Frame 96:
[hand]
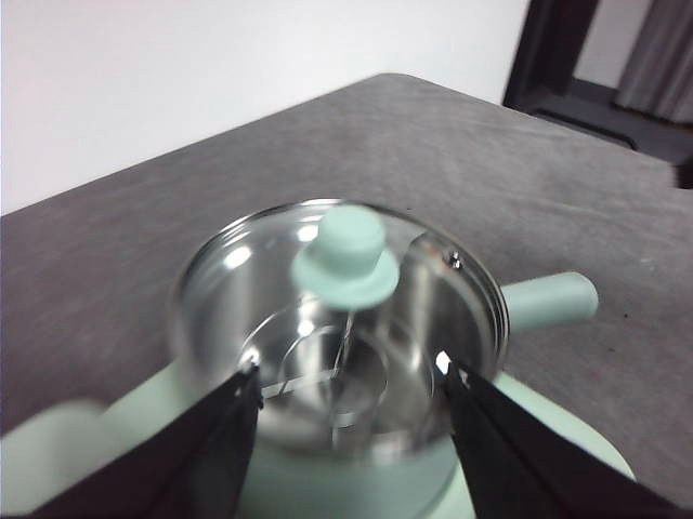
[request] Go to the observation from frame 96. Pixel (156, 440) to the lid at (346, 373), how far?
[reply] 5.8 inches
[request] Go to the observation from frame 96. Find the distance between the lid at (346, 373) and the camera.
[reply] 9.0 inches
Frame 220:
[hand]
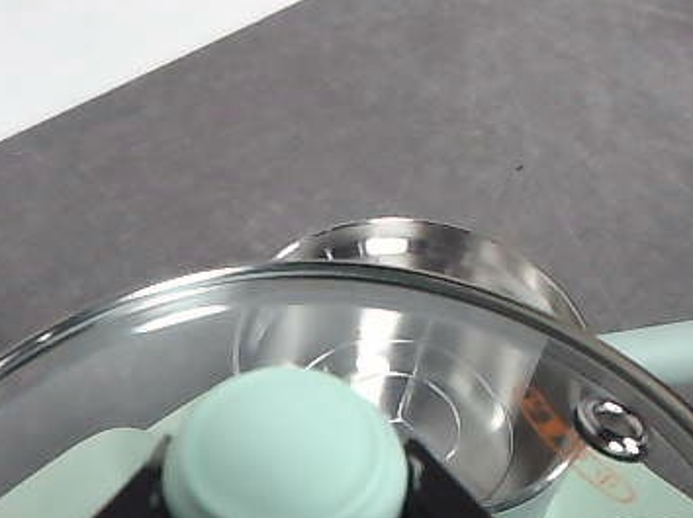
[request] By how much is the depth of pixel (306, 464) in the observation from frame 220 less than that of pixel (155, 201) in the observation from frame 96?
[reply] 16.8 inches
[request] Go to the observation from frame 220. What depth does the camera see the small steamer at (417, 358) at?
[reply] 7.1 inches
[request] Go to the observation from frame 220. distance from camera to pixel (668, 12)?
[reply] 33.6 inches
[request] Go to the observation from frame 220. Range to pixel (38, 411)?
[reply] 6.5 inches
